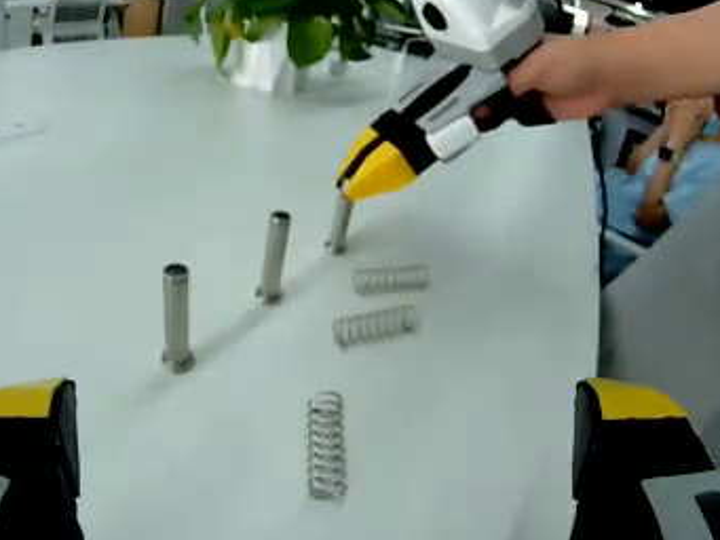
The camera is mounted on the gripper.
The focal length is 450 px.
The distance from the camera to point (x=93, y=505) is 13.4 centimeters.
As far as I can tell, point (x=260, y=66) is 68.0 centimeters from the camera.
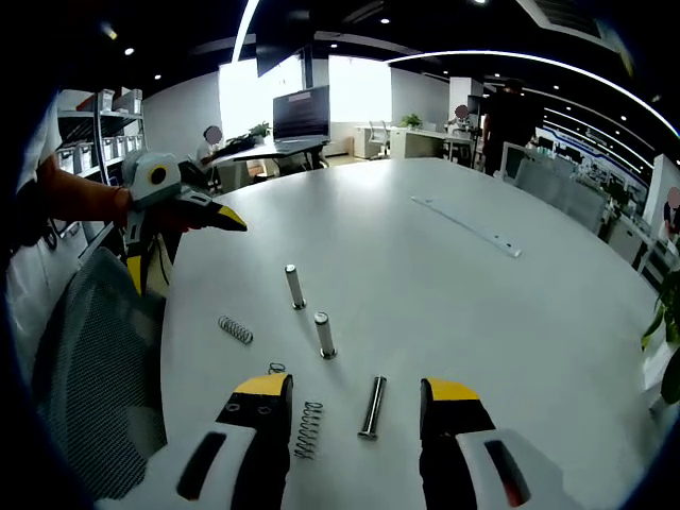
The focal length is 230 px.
The distance from the camera to point (x=303, y=351) is 22.1 centimeters.
As far as I can tell, point (x=234, y=113) is 284.5 centimeters from the camera.
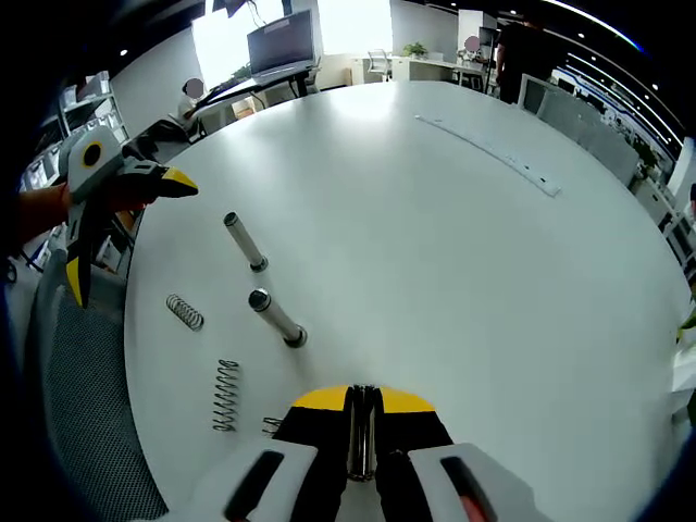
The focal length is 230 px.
The distance from the camera to point (x=209, y=390) is 13.4 centimeters.
As far as I can tell, point (x=406, y=215) is 21.2 centimeters from the camera.
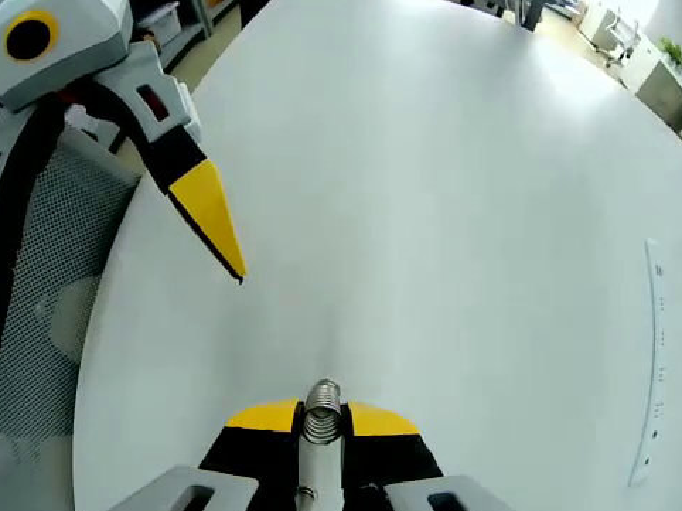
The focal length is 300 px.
The distance from the camera to point (x=119, y=248) is 21.0 centimeters.
As far as I can tell, point (x=217, y=241) is 10.9 centimeters from the camera.
